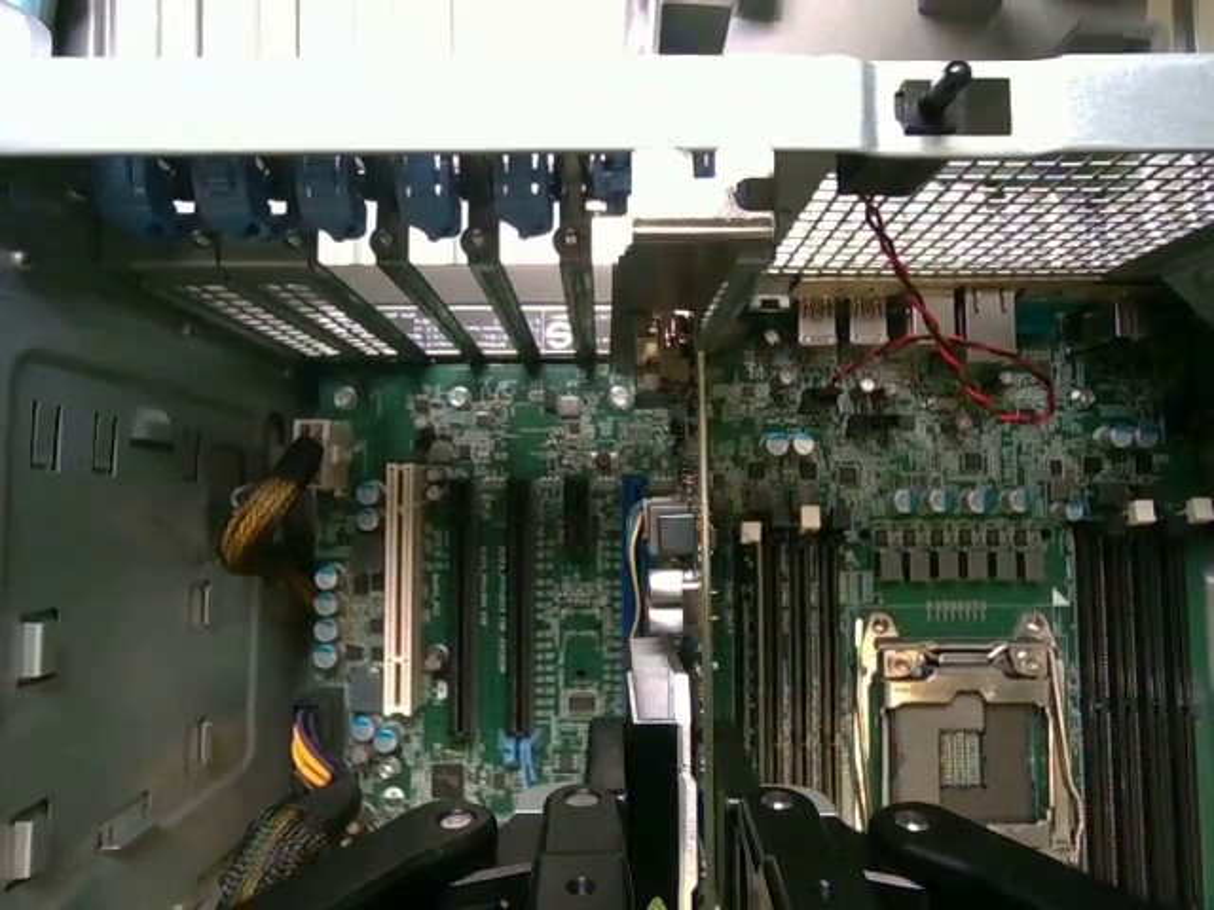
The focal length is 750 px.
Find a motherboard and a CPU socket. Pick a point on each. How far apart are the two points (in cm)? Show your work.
Motherboard: at (949, 476), depth ~ 27.1 cm
CPU socket: at (960, 732), depth ~ 26.3 cm
Difference across the image ~ 9.1 cm
Depth difference = 27.1 - 26.3 = 0.8 cm
Total distance = sqrt(difference across the image**2 + depth difference**2) = sqrt(9.1**2 + 0.8**2) = 9.1 cm
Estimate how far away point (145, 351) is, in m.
0.183
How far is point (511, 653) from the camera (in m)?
0.263
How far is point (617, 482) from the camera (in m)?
0.271
